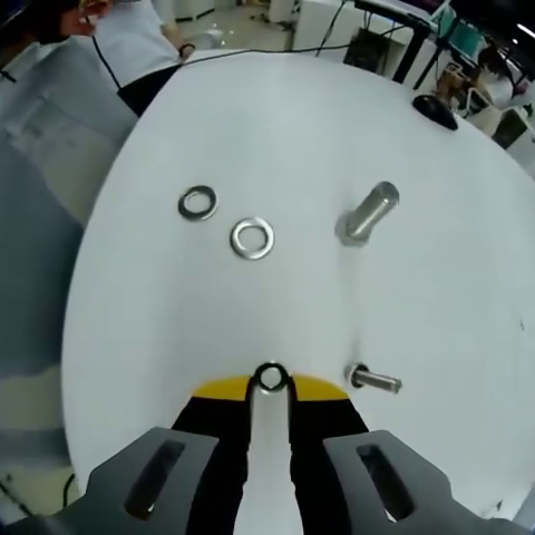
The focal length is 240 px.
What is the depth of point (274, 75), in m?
0.265
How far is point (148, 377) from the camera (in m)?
0.154
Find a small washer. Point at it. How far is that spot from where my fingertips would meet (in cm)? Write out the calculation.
Where the fingertips would meet: at (270, 381), depth ≈ 12.5 cm
Small washer: at (259, 223), depth ≈ 19.2 cm
Ahead = object depth - fingertip depth = 19.2 - 12.5 = 6.7 cm
Right of the fingertips ≈ -0.7 cm
Down from the fingertips ≈ -10.2 cm
Distance = √(ahead² + right² + down²) = √(6.7² + (-0.7)² + (-10.2)²) = 12.2 cm
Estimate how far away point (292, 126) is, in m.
0.229
